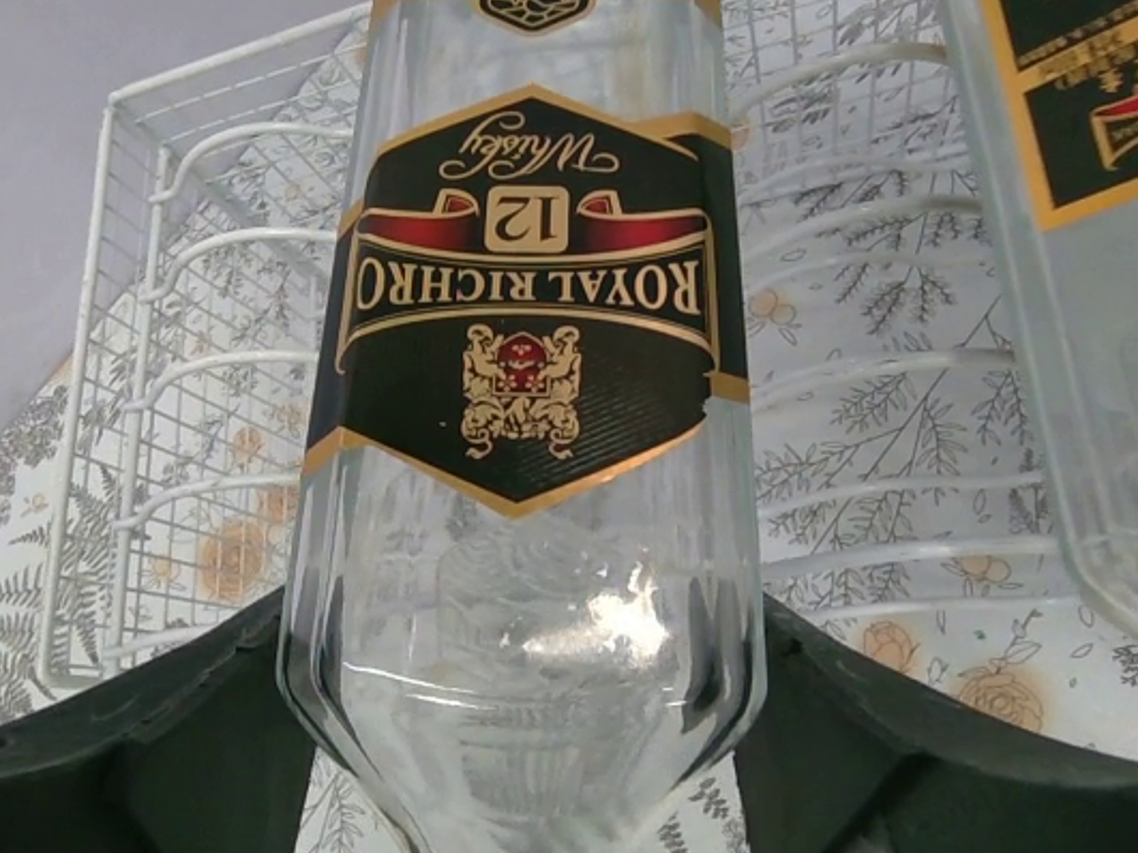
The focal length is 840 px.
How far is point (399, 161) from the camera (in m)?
0.128
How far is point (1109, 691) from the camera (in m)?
0.273
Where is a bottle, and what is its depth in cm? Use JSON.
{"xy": [523, 654], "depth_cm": 10.6}
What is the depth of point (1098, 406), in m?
0.126
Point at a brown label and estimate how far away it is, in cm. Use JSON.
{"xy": [1104, 43], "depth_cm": 13.2}
